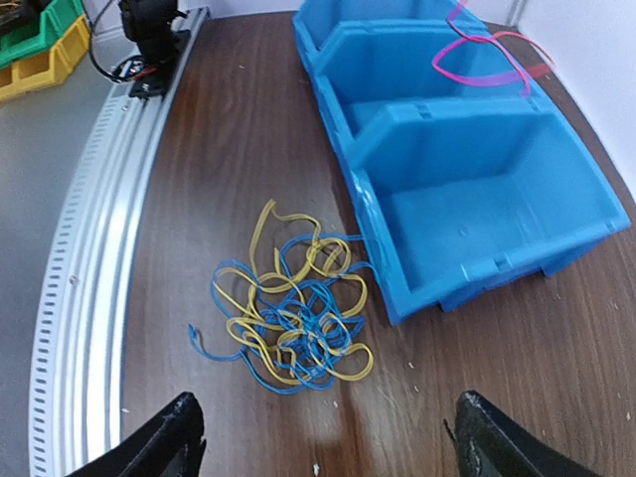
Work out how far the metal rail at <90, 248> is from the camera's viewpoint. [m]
0.326 meters
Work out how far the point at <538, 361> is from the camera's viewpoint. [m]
0.277 meters
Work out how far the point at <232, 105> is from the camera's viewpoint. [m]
0.429 meters
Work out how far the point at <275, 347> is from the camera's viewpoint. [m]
0.287 meters
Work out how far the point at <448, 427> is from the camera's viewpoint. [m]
0.253 meters
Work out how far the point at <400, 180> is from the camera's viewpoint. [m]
0.340 meters
